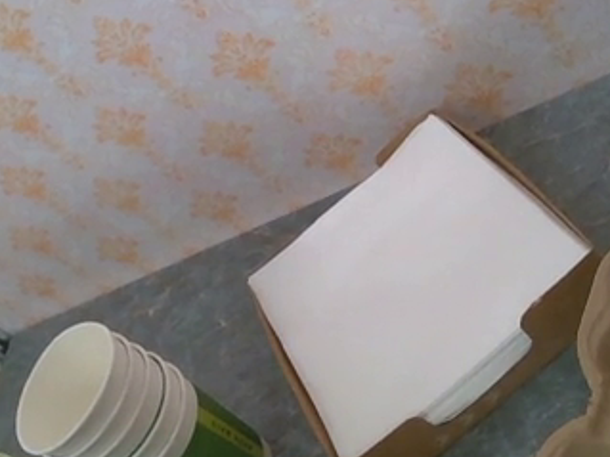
The camera sees the spot at pixel (326,41) at a depth of 23 in.
The camera sees the spot at pixel (83,398) at a depth of 18 in.
The camera sees the spot at pixel (448,60) at a depth of 23 in.
The camera sees the spot at pixel (394,100) at a depth of 24 in.
The camera sees the spot at pixel (52,109) at a depth of 26 in.
